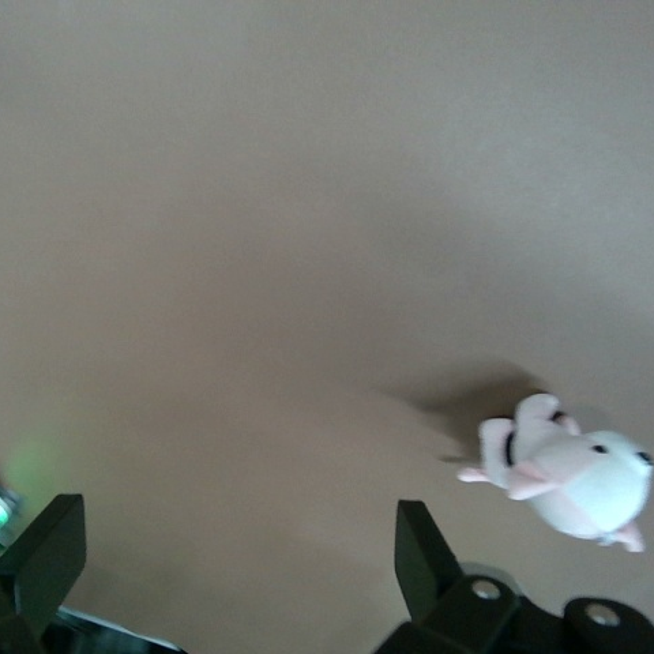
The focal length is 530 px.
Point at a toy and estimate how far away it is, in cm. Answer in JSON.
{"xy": [586, 483], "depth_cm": 55.0}
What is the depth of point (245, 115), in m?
0.460
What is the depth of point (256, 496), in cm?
68.0
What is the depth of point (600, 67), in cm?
43.7
